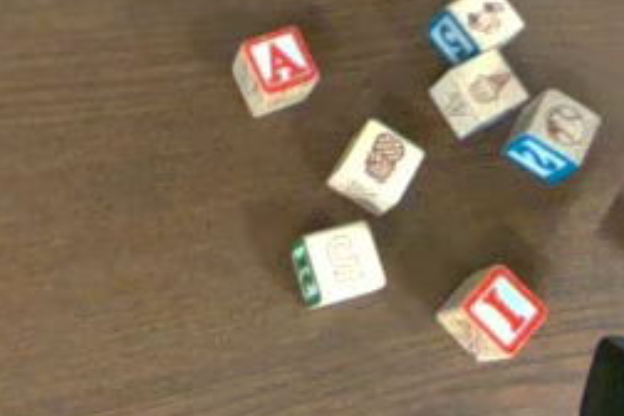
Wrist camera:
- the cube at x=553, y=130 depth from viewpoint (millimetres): 394
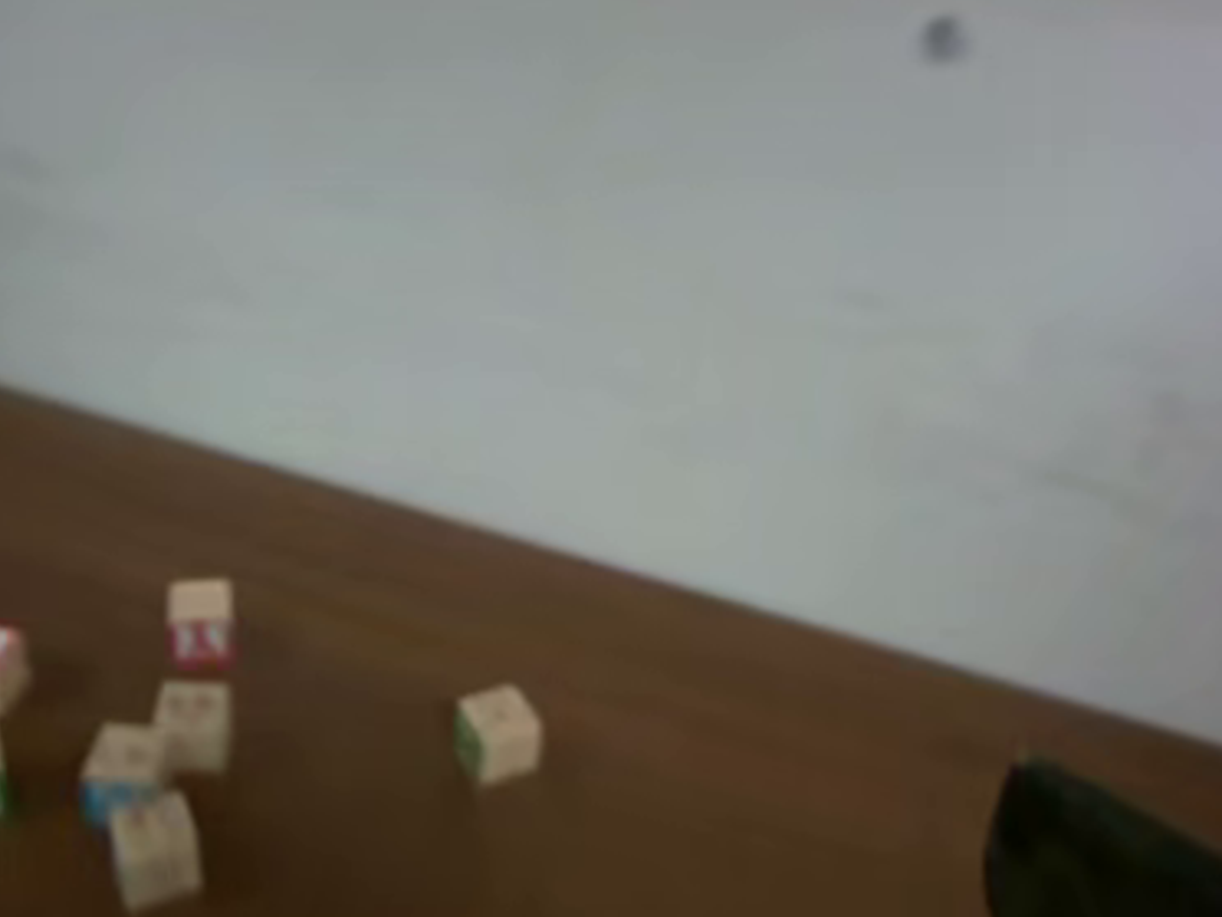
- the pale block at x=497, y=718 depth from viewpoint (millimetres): 506
